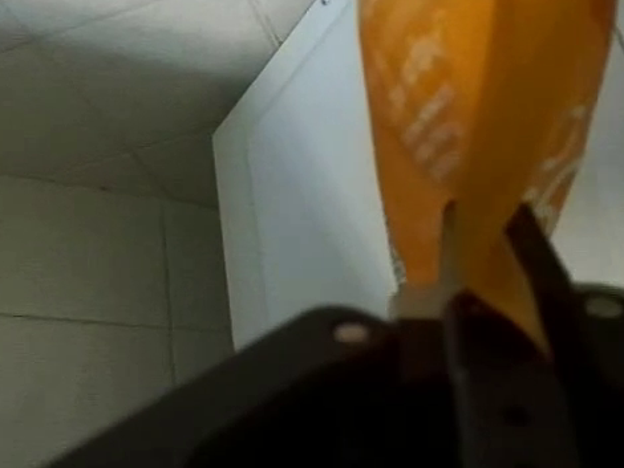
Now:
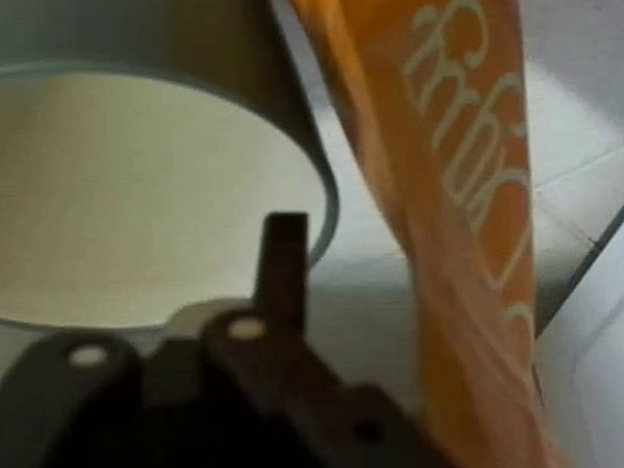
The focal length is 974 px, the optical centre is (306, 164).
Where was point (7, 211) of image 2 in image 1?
out of view
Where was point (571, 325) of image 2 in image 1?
[251, 107]
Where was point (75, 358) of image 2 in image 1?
on the gripper
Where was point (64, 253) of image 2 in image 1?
out of view
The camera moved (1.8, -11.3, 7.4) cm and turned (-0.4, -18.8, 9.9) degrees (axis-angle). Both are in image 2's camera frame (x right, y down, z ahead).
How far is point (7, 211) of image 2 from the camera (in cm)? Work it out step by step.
In image 1: out of view, so can't triangulate
Depth ~ 23.2 cm
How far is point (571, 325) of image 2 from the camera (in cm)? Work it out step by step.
In image 1: (251, 107)
Lens distortion: small
With the camera's turn undone = (251, 107) rotated by (0.4, 18.8, -9.9) degrees = (566, 80)
Shift in y = 80 - 325 = -245 px
Pixels from centre = 80 - 164 = -84 px
Depth = (focal length * move down - pixels from centre * move ahead) / shift = (974 * (-11.3) - (-84) * 7.4) / (-245) = (-11006.2 - (-621.6)) / (-245) = -10384.6 / (-245) = 42.4 cm
